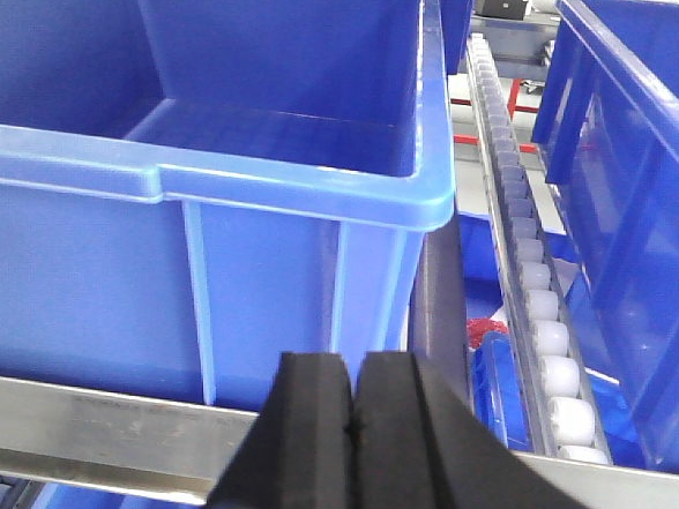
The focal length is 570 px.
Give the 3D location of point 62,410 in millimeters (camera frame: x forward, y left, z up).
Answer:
(325, 153, -86)

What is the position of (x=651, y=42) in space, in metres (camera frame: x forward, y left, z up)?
(0.587, -0.326, 0.222)

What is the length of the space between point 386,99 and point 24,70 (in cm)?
36.2

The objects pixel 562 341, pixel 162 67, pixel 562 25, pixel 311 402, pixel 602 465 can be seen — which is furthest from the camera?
pixel 162 67

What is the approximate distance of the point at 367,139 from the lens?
0.630 metres

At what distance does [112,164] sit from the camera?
0.228 m

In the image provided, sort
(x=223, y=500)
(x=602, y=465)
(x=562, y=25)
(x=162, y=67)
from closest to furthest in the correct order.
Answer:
1. (x=223, y=500)
2. (x=602, y=465)
3. (x=562, y=25)
4. (x=162, y=67)

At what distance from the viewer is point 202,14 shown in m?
0.628

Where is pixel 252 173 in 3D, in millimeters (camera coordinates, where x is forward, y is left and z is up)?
(226, 34, 32)

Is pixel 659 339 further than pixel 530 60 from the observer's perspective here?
No

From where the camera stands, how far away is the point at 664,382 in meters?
0.321

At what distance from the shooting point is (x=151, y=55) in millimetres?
663

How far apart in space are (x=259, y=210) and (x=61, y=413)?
0.180 m

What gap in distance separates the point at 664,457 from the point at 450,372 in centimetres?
12.5

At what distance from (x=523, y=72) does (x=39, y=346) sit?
3.327 ft

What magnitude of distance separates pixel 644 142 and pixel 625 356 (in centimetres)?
14.0

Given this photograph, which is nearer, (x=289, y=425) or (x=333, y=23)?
(x=289, y=425)

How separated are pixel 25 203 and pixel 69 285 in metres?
0.049

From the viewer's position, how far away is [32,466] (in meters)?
0.346

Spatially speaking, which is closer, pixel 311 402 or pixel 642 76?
pixel 311 402

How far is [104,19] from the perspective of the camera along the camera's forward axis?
0.574m

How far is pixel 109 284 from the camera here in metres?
0.285

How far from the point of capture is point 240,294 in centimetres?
27.9
